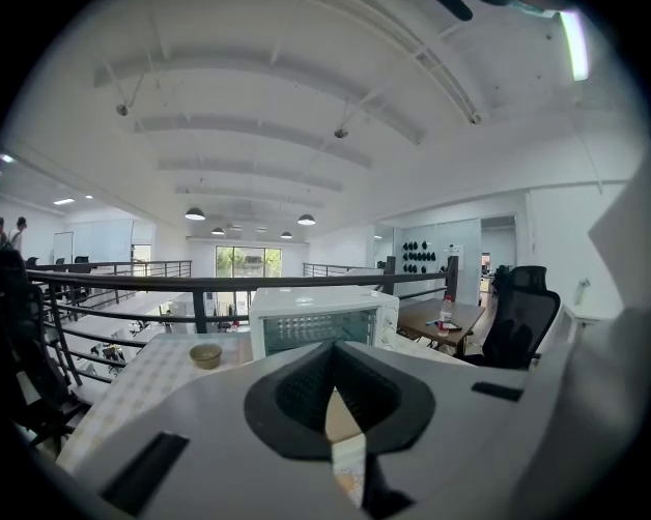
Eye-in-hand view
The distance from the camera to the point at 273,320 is 0.56 metres.
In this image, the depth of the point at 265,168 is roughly 3.81 metres.
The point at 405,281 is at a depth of 1.41 metres.
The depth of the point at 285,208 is 5.88 metres.
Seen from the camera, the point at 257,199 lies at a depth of 4.87 metres.
